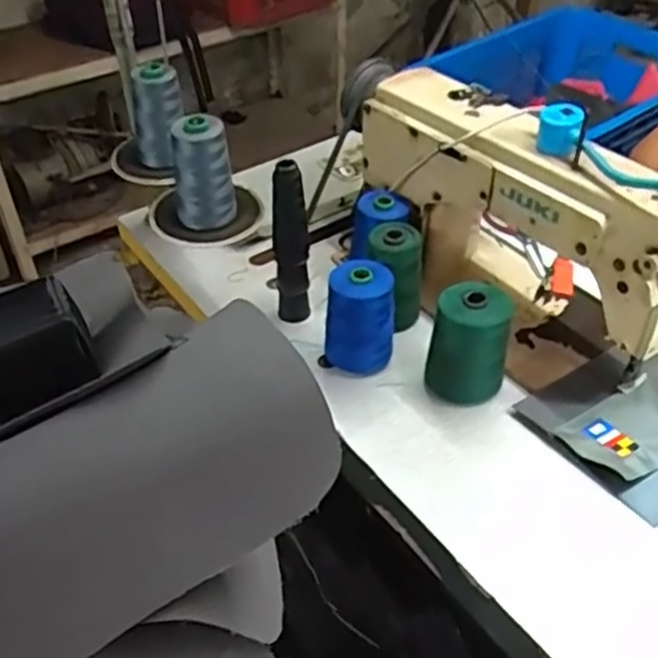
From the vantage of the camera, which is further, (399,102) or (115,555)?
(399,102)

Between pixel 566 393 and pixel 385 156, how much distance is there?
0.350 metres

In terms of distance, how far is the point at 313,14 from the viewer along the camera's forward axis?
2.426 metres

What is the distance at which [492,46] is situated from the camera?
4.889ft

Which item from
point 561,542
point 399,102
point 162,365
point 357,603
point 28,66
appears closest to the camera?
point 162,365

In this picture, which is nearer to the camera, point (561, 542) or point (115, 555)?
point (115, 555)

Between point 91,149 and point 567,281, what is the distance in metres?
1.677

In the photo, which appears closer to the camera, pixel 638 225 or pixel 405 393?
pixel 638 225

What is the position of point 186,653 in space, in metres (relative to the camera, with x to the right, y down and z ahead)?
(-0.069, 0.157, 0.333)

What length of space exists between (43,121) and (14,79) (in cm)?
20.5

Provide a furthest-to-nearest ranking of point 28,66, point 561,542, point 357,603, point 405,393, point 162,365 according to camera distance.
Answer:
point 28,66, point 405,393, point 357,603, point 561,542, point 162,365

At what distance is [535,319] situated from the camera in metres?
0.870

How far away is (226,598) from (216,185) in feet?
1.636

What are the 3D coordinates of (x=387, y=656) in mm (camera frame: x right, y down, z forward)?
(58, 326, 694)

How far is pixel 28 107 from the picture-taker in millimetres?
2052

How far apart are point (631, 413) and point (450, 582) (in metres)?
0.284

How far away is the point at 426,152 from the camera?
2.700 ft

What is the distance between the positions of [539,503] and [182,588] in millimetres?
439

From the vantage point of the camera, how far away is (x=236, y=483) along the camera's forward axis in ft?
1.090

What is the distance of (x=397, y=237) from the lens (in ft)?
2.629

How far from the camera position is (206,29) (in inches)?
86.76

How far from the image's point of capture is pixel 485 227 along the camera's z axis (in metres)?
1.004

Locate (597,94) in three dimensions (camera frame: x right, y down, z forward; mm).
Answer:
(541, -470, 1527)
